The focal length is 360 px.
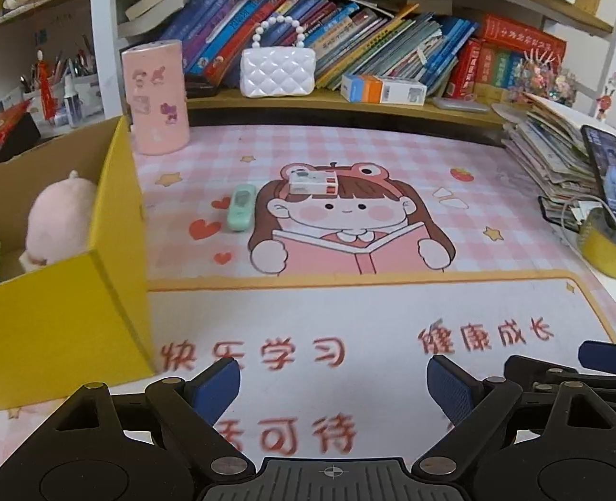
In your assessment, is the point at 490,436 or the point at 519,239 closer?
the point at 490,436

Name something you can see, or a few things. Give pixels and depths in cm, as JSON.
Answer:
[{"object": "yellow cardboard box", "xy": [46, 328], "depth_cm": 16.0}, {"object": "white quilted purse", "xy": [277, 71], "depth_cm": 53.4}, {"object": "pink plush toy", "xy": [60, 217], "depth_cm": 23.3}, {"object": "pink cylinder", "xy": [156, 95], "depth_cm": 42.5}, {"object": "small white box", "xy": [313, 183], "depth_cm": 40.0}]

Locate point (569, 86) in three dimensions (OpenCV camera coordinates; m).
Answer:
(0.533, -0.358, 0.539)

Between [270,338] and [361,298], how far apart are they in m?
0.084

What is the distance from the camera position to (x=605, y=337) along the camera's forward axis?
26.0cm

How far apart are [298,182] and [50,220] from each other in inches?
10.36

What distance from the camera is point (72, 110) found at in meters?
0.583

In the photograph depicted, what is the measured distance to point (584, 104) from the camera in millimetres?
544

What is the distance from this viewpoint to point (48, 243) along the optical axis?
0.767 ft

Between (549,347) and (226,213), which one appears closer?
(549,347)

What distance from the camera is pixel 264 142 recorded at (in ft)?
1.687

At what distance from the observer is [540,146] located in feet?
1.494

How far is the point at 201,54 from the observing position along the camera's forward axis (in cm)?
56.0

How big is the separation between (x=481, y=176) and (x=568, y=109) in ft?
0.813

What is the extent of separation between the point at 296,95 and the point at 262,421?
1.693 ft

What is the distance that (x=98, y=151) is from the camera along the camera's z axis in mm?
301

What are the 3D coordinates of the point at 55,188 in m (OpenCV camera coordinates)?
(-0.214, -0.056, 0.243)

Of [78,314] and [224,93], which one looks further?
[224,93]
